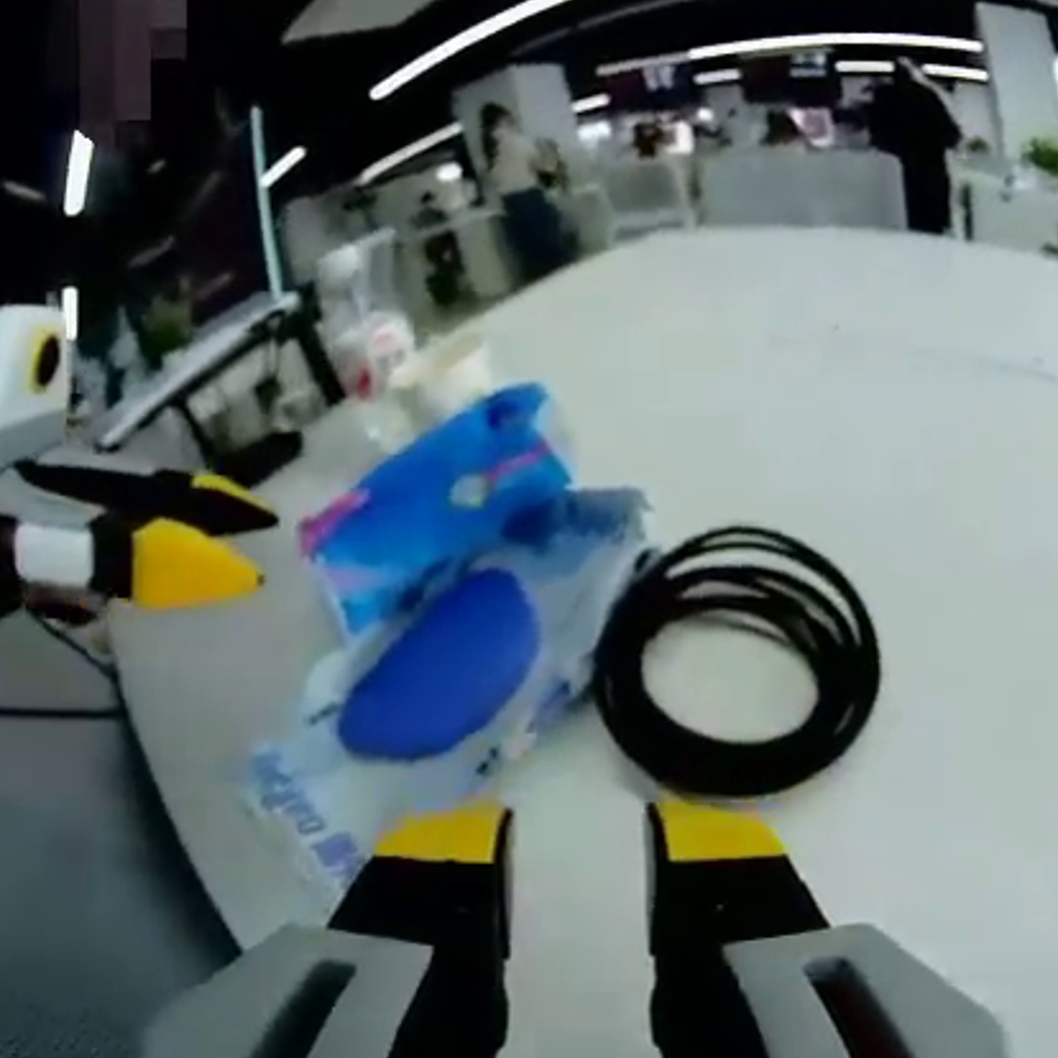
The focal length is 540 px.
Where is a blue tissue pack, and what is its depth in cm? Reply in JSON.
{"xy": [438, 502], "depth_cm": 24.3}
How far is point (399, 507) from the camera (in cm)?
23.0
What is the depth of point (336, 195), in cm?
346.8
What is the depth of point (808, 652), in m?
0.19
